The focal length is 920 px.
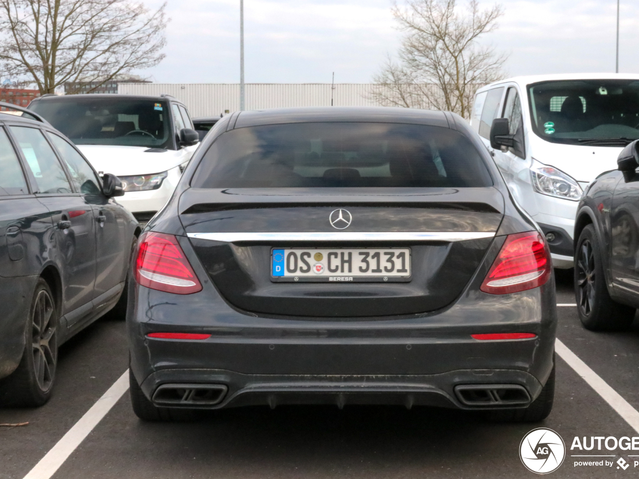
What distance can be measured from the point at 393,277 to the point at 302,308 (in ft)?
1.25

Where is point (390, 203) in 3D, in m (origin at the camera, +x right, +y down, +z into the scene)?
(0.29, -0.15, 3.69)

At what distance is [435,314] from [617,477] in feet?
3.41

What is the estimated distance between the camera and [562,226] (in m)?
8.50

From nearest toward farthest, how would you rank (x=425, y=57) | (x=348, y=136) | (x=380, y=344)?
(x=380, y=344)
(x=348, y=136)
(x=425, y=57)

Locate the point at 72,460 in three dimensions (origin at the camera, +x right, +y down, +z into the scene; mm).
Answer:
(-1071, 960, 3988)

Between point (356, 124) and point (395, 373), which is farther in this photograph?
point (356, 124)

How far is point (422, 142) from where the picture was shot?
166 inches

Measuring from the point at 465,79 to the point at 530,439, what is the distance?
44.3 m

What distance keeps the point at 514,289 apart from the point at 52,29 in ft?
109

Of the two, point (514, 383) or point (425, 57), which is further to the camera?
point (425, 57)

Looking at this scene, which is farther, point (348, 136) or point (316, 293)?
point (348, 136)

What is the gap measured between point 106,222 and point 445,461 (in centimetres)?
341

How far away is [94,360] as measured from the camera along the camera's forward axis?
234 inches

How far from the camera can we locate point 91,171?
6805mm

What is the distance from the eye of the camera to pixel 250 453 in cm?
405

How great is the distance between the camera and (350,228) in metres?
3.61

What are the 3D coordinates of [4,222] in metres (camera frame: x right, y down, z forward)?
(-1.53, -0.08, 4.46)

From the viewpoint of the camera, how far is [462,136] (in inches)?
168

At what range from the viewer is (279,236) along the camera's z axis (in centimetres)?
360

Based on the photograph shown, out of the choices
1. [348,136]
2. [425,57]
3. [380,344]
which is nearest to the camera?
[380,344]

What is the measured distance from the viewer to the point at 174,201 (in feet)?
13.0

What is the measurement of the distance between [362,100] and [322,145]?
212 ft
